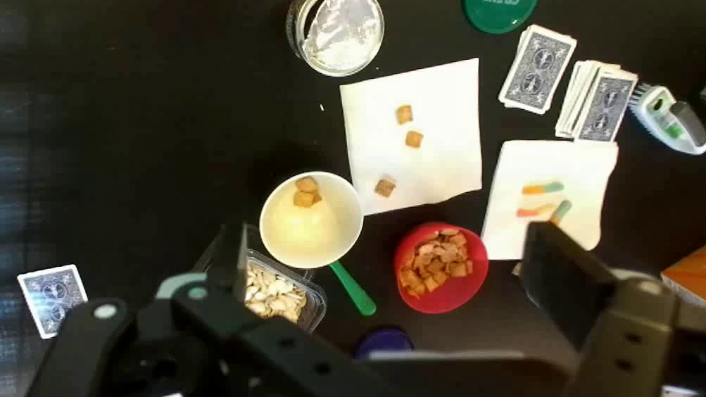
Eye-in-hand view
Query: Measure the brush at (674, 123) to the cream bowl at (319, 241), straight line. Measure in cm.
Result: About 47.0 cm.
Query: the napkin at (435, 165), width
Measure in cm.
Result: About 16.4 cm.
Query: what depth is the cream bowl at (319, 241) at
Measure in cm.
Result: About 60.8 cm.
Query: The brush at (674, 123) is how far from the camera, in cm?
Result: About 64.5 cm.
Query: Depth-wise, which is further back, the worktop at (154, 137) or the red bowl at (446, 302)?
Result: The red bowl.
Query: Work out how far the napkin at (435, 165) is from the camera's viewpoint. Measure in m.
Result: About 0.631 m.
